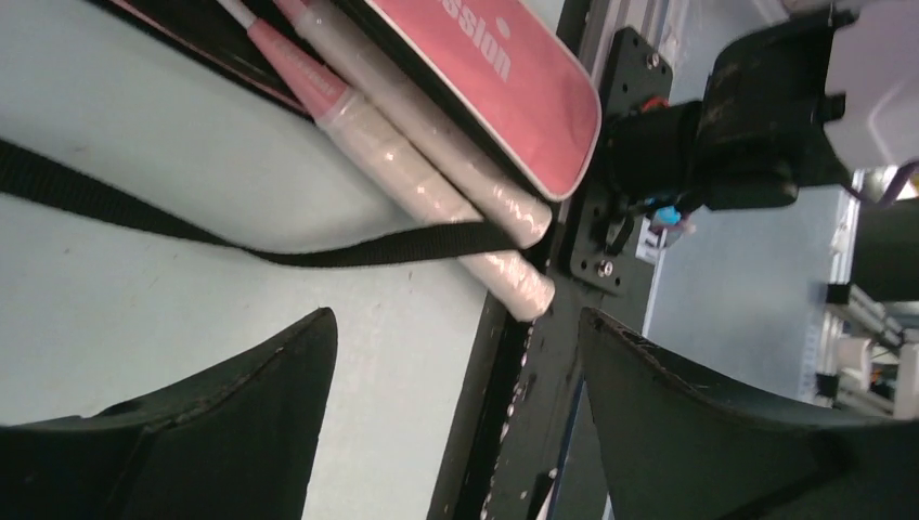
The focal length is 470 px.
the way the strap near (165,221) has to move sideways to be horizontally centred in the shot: right.
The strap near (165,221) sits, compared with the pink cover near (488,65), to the left in the photo.
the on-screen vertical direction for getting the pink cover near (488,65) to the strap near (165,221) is down
